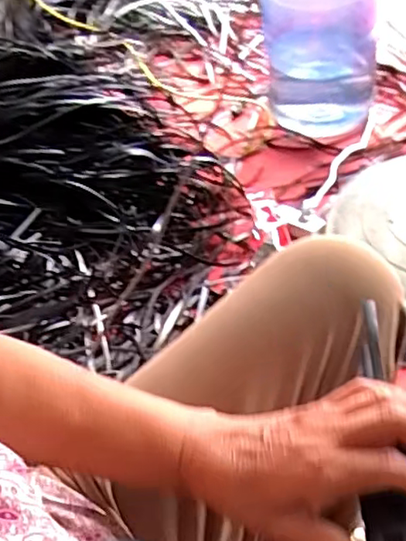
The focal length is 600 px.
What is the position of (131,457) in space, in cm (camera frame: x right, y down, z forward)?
(-4.5, 11.8, 37.0)

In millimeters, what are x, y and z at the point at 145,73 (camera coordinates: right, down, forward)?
(-158, -540, 1780)

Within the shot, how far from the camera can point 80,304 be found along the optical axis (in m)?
1.135

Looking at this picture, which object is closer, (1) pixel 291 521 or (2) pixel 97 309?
(1) pixel 291 521

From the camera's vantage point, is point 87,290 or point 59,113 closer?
point 87,290

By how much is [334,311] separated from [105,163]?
37.80 inches

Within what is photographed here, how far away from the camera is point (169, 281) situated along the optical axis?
1149 mm

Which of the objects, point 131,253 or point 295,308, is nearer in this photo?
point 295,308

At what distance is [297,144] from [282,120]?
7.5cm

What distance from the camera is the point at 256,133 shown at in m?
1.482

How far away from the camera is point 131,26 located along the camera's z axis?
1.946 m

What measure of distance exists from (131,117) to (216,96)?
0.316 m

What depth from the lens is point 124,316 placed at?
1.112m

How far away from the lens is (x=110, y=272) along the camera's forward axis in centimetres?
120.9

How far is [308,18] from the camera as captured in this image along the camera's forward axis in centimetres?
140.4

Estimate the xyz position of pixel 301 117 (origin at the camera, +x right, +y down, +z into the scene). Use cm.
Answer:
(24.5, -36.7, 152.6)

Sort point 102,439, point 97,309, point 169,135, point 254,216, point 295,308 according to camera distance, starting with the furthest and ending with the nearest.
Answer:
point 169,135, point 254,216, point 97,309, point 295,308, point 102,439

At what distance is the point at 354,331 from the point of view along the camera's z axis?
462mm

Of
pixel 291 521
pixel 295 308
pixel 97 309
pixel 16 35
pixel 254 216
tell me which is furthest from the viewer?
pixel 16 35

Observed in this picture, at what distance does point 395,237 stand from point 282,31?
1.970 feet

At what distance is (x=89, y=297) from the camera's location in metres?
1.136

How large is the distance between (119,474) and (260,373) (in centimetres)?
14.7

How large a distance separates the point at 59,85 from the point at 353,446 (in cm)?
131.9
